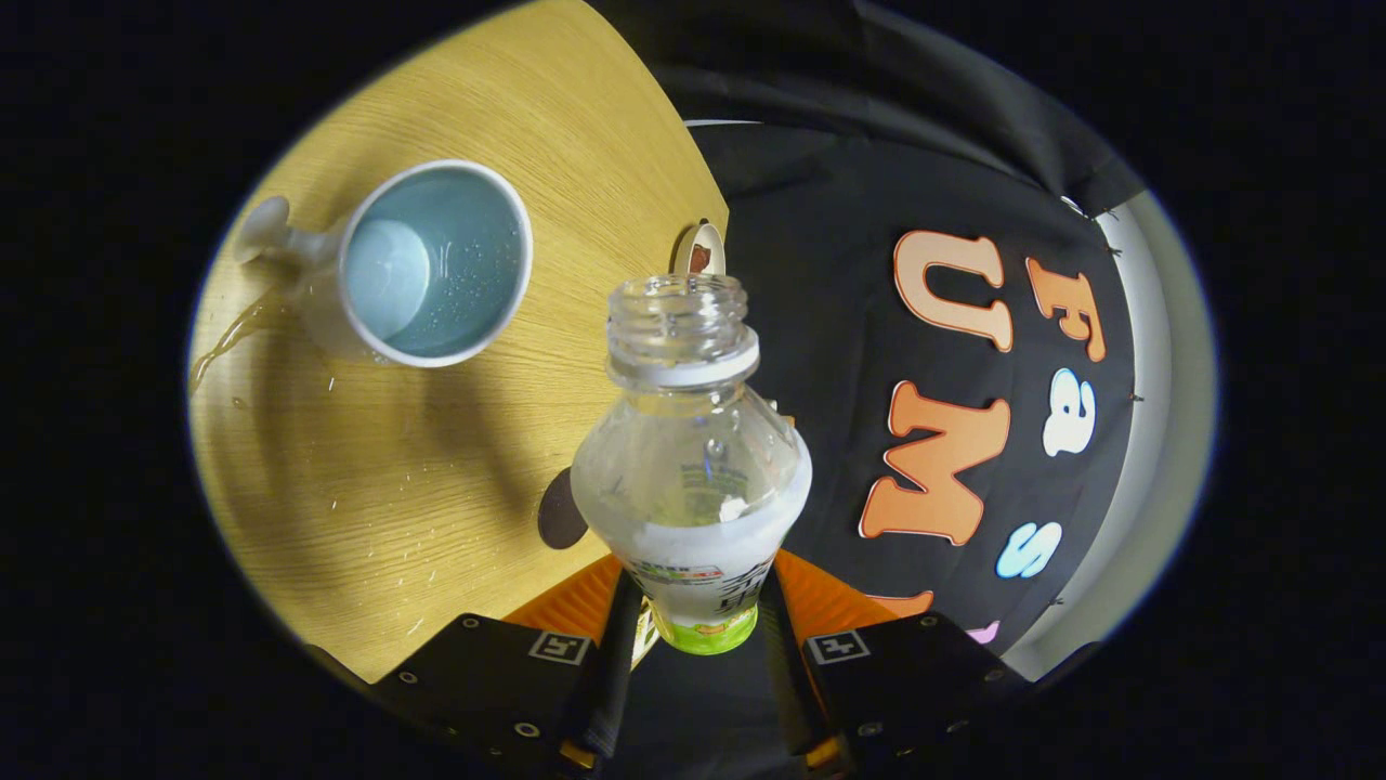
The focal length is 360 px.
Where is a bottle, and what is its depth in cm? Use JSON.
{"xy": [690, 464], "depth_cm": 7.8}
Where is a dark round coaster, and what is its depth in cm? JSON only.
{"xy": [560, 521], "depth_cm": 35.7}
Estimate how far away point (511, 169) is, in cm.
19.9
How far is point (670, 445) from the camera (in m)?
0.079
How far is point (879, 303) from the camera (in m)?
0.652
